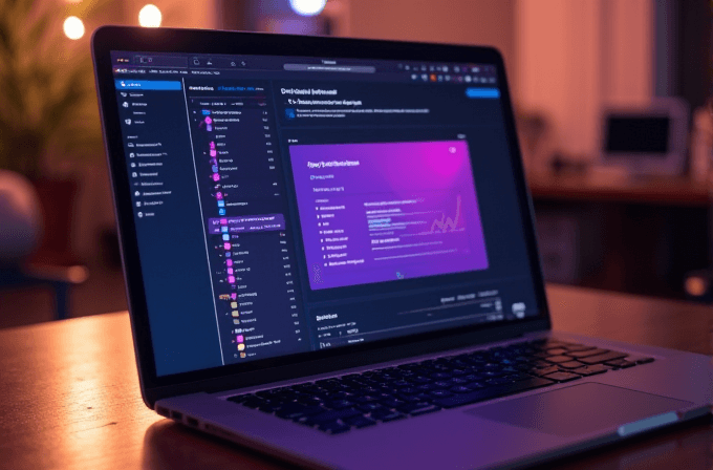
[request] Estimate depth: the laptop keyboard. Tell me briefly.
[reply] Around 812 mm.
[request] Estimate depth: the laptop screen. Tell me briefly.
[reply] Around 878 mm.
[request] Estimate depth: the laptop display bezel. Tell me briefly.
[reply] Around 860 mm.
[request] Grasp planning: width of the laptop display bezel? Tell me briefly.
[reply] Around 335 mm across.
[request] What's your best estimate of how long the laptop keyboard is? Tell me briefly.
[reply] 260 mm, roughly.
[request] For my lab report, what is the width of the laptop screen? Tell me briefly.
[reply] About 258 mm, judging by the image.
